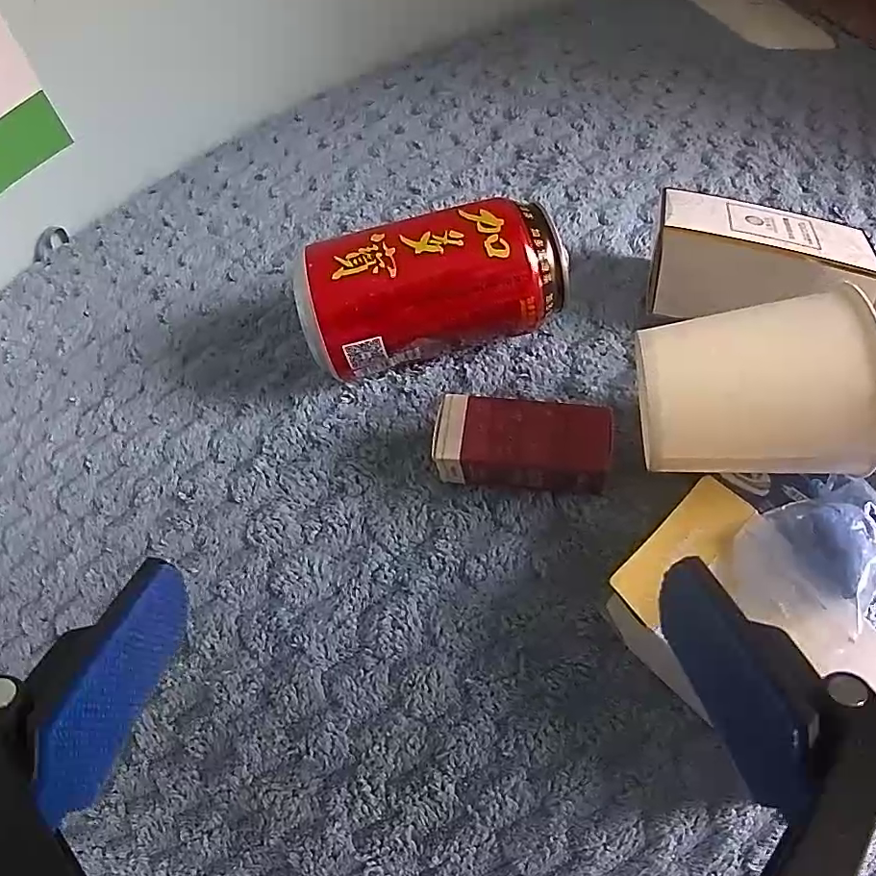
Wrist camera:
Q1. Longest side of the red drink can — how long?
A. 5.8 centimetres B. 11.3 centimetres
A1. B

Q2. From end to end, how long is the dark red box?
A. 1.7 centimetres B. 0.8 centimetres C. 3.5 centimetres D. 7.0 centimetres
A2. D

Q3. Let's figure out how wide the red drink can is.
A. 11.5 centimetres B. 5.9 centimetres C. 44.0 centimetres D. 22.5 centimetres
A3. B

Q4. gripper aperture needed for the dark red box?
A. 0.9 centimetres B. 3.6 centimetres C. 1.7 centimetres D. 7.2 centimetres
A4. B

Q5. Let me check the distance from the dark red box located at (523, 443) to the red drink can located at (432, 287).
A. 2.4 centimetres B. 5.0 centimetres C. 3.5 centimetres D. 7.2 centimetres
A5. D

